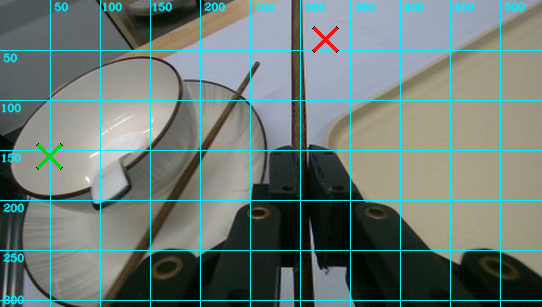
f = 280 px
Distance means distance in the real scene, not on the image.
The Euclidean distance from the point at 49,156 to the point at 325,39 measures 26.3 centimetres.
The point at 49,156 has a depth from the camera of 19.0 centimetres.
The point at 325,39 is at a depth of 29.0 centimetres.
